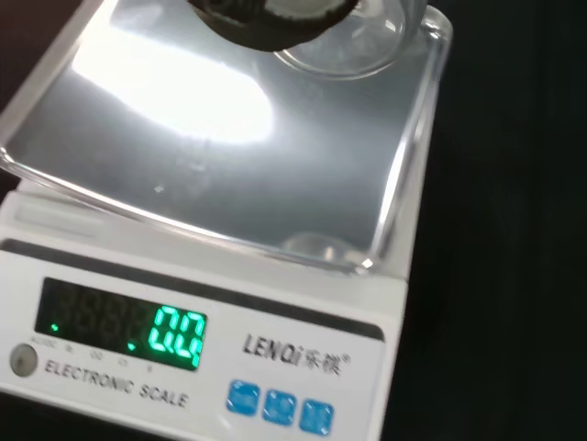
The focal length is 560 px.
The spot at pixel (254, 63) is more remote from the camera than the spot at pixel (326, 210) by 3.9 cm.
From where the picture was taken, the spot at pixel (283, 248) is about 23.0 cm away.
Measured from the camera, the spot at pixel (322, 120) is 26.4 cm away.
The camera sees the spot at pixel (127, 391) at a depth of 24.7 cm.
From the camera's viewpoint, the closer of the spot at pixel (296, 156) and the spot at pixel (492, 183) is the spot at pixel (296, 156).
